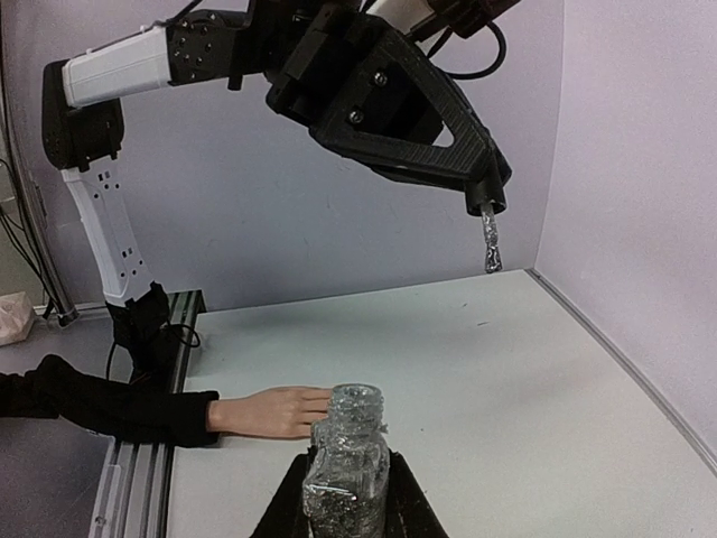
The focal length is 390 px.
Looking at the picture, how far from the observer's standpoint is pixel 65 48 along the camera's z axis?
17.55 inches

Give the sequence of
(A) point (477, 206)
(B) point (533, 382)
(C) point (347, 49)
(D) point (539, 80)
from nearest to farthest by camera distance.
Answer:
1. (A) point (477, 206)
2. (C) point (347, 49)
3. (B) point (533, 382)
4. (D) point (539, 80)

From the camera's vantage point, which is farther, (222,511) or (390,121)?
(222,511)

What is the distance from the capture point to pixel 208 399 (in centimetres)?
46.5

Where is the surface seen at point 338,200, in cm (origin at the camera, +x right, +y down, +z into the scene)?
(-2.1, -12.5, 68.5)

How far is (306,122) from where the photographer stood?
7.26 inches

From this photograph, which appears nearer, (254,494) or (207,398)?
(254,494)

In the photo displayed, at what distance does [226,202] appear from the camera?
647mm

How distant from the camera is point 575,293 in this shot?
0.71 meters

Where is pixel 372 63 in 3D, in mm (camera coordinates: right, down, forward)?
(10, -92, 156)

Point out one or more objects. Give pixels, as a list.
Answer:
- thin brush (490, 242)
- small clear bottle (347, 471)

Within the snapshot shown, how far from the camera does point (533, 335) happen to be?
62.3cm

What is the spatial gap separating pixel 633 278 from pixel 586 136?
0.915 feet

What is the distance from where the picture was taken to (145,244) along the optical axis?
65.1 cm

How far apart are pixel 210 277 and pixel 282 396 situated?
1.068 ft

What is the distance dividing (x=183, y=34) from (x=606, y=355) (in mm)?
729

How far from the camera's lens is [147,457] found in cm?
41.0

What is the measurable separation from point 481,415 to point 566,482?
0.15 m
